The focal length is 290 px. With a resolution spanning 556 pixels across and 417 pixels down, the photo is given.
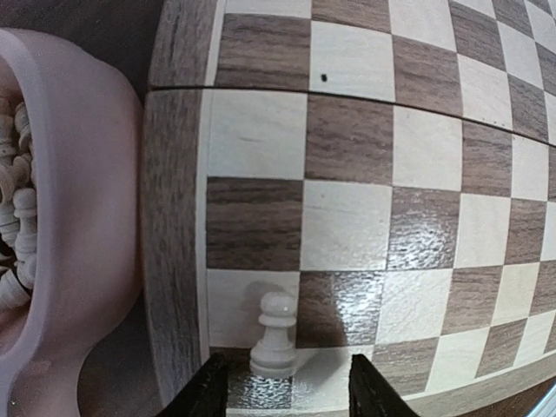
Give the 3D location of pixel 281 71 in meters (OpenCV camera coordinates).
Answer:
(-0.002, -0.048, 0.088)

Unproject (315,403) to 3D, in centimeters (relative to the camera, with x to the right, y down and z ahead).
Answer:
(1.2, 7.5, 10.1)

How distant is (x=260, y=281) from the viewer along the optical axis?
94 mm

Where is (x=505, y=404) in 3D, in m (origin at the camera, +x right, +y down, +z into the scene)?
(0.165, 0.142, 0.147)

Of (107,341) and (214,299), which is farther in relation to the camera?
(107,341)

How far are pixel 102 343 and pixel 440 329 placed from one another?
15.6 centimetres

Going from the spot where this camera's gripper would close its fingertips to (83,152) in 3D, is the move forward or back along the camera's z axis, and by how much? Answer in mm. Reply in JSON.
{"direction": "back", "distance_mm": 22}

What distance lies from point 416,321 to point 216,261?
0.078 m

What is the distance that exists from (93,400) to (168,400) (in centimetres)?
7.1

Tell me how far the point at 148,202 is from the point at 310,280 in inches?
2.34

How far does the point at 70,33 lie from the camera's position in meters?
0.100

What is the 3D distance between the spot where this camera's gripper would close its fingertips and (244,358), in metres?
0.017

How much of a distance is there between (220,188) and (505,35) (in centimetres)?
14.9

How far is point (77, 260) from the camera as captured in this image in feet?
0.232

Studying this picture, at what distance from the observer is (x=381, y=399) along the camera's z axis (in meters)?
0.064

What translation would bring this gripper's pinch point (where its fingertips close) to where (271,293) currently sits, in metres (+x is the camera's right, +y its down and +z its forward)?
(-0.006, -0.028, 0.002)

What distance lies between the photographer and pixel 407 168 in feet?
0.312

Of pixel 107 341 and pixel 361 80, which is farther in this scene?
pixel 107 341

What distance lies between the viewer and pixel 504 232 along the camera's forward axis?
0.336 ft

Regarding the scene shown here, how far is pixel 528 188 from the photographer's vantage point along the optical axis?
0.102 m

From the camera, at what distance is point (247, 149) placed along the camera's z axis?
90 mm

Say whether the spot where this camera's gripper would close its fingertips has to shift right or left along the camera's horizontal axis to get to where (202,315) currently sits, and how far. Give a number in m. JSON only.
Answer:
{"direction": "left", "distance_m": 0.030}

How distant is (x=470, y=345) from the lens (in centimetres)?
10.7

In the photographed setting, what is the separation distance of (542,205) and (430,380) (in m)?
0.099

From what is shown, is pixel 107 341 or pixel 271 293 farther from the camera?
pixel 107 341
